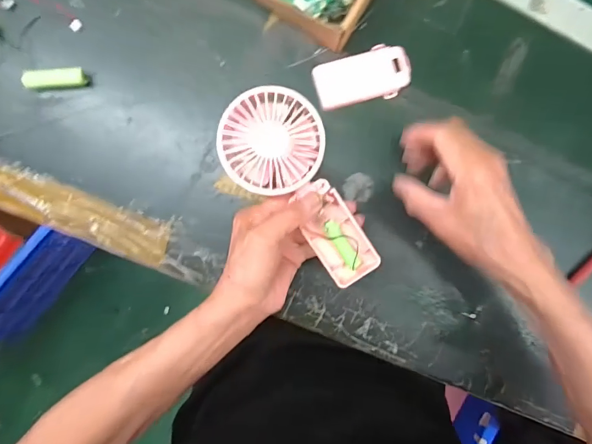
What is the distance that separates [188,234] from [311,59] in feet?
0.712

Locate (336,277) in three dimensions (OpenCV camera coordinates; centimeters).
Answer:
(3.8, 5.1, 34.5)

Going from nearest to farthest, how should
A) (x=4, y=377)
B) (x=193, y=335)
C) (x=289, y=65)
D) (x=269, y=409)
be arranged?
(x=193, y=335) → (x=289, y=65) → (x=269, y=409) → (x=4, y=377)

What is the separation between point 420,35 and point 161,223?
13.05 inches

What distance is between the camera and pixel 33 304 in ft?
3.229

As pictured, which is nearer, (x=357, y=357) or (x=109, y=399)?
(x=109, y=399)

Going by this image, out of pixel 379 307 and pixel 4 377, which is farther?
pixel 4 377

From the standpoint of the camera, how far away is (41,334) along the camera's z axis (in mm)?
1034

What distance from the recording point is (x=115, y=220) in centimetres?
38.8

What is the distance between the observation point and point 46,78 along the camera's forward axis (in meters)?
0.368

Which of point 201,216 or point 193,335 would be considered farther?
point 201,216

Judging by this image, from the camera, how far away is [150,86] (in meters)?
0.380

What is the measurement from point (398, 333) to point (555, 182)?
0.815 feet

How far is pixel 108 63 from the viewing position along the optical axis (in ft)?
1.235

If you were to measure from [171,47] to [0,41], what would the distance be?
14.9cm

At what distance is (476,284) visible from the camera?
15.73 inches

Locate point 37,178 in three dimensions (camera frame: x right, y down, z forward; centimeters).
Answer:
(-24.5, -4.1, 38.5)

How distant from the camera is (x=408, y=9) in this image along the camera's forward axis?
1.251 feet

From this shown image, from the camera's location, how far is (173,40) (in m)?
0.380

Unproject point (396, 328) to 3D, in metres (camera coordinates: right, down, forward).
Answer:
(0.110, 0.117, 0.403)

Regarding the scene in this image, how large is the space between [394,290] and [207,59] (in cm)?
30.8

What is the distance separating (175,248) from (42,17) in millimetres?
246

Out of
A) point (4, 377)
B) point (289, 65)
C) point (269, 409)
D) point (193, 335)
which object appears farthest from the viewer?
point (4, 377)
